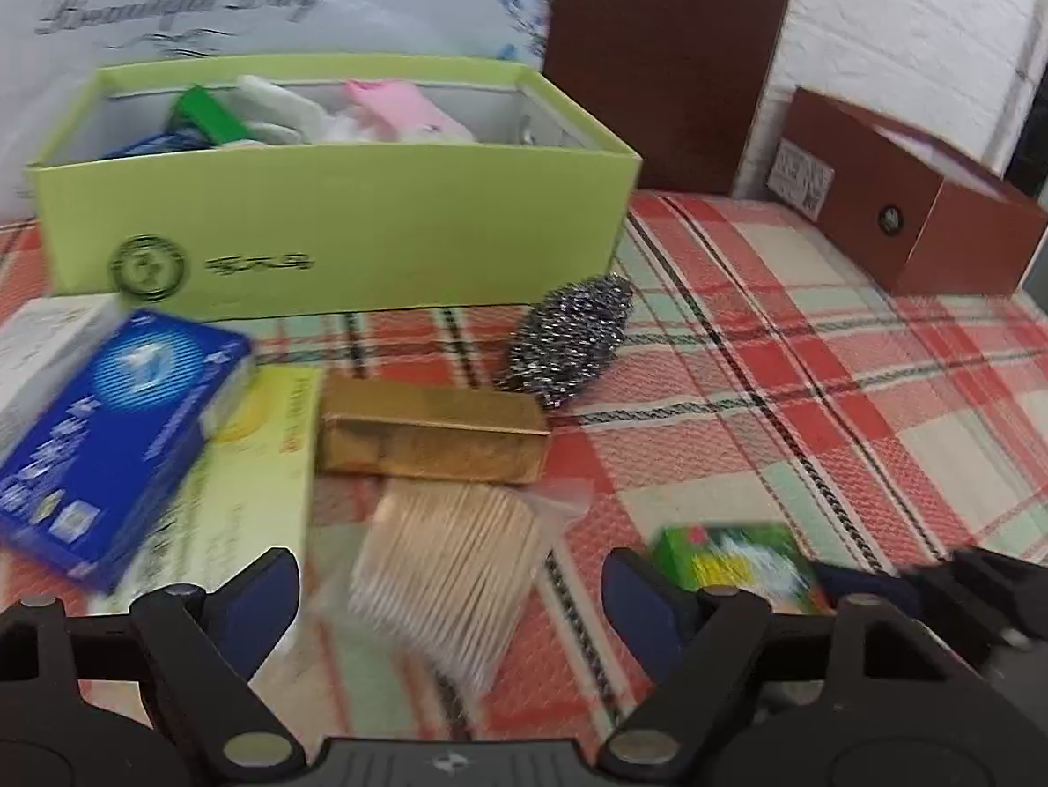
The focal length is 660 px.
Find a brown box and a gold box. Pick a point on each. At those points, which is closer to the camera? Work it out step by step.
Brown box: at (930, 222), depth: about 38.3 cm
Gold box: at (377, 425), depth: about 22.8 cm
Compare the depths: 22.8 < 38.3
Answer: gold box
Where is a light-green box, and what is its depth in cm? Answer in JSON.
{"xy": [279, 230], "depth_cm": 27.0}
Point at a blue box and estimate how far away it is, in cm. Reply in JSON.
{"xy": [88, 480], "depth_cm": 18.2}
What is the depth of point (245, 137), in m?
0.33
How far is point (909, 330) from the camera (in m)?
0.40
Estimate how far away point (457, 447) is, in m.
0.23
